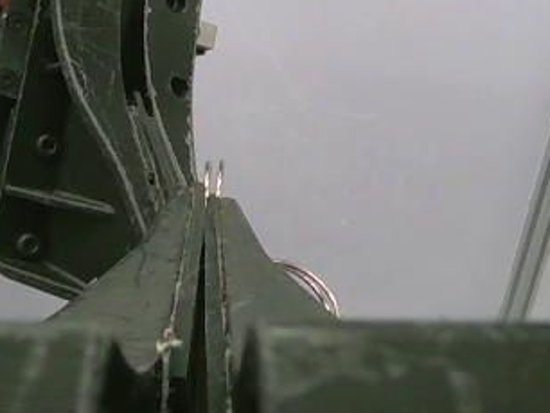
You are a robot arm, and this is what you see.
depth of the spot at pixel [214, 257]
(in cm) Approximately 10.7 centimetres.
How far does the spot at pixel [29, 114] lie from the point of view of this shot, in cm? Approximately 20.1 centimetres.
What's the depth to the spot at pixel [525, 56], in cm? Approximately 87.7 centimetres.
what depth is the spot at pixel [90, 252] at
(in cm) Approximately 18.4 centimetres.
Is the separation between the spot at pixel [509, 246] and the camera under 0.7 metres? No.
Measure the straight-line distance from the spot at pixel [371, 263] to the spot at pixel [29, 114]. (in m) Approximately 0.737 metres.
